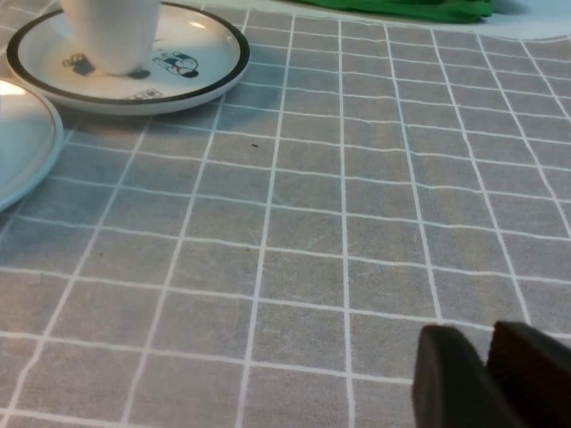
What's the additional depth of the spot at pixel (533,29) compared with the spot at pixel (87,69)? 16.2 cm
